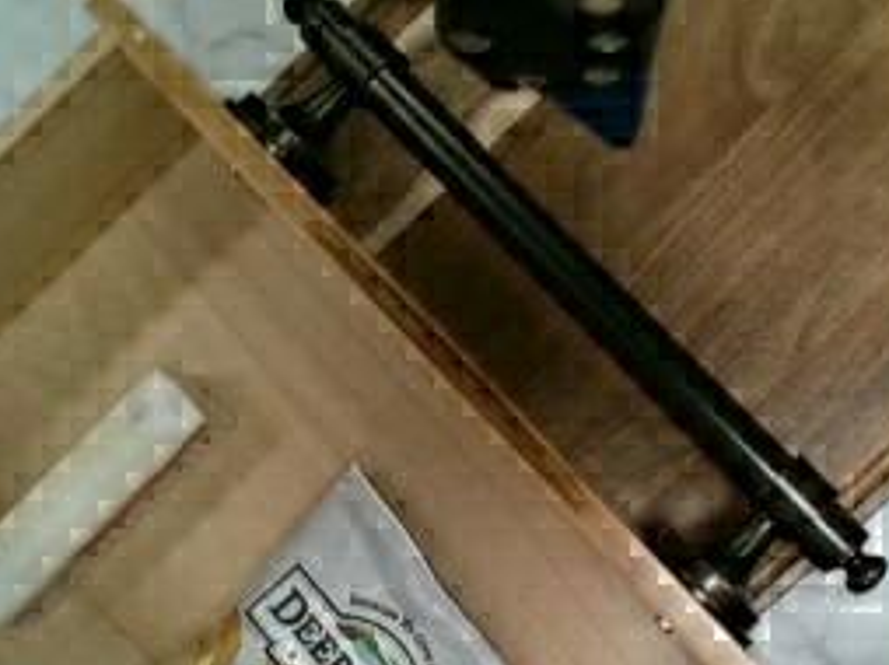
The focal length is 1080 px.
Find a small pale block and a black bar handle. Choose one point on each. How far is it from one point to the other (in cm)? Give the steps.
Small pale block: pixel (82, 498), depth ≈ 42.0 cm
Black bar handle: pixel (589, 302), depth ≈ 38.4 cm
Offset across the image ≈ 20.9 cm
Depth offset = 42.0 − 38.4 = 3.6 cm
Distance = √(offset across the image² + depth offset²) = √(20.9² + 3.6²) = 21.2 cm
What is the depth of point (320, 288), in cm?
45.3
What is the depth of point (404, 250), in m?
0.46
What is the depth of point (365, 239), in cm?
46.6
